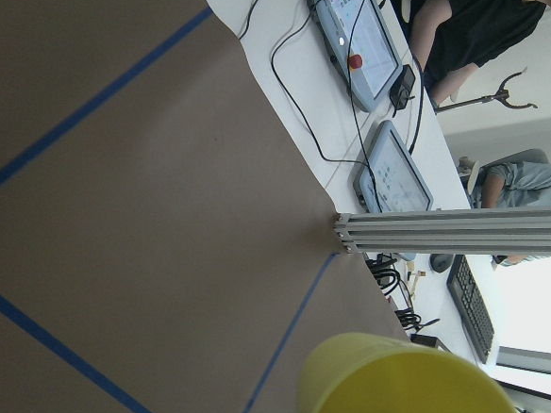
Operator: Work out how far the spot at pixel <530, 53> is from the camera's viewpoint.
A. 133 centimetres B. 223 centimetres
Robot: B
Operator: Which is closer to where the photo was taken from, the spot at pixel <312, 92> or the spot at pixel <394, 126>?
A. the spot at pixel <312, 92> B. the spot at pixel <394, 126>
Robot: A
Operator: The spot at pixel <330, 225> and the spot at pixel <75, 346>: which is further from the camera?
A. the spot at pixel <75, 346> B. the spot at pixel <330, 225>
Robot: B
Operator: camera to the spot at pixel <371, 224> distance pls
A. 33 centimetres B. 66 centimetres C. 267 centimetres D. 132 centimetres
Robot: B
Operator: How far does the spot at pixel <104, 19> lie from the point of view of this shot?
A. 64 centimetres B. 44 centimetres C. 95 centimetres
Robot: B
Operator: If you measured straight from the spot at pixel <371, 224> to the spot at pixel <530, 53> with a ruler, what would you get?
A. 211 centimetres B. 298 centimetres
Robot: A
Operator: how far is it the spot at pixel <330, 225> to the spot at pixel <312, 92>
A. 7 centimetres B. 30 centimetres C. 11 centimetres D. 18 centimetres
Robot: B
